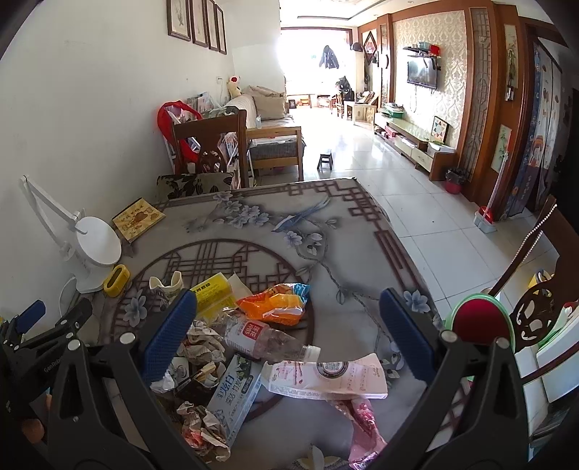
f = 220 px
> What's the depth to the spot at (207, 389)? Give it in m. Roughly is fine.
0.2 meters
> What is the Euclidean distance between the spot at (207, 389) and the spot at (377, 185)? Give it in m. Roughly is fine.
2.3 meters
> Which is the more distant of the spot at (169, 347) and the spot at (333, 146)?
The spot at (333, 146)
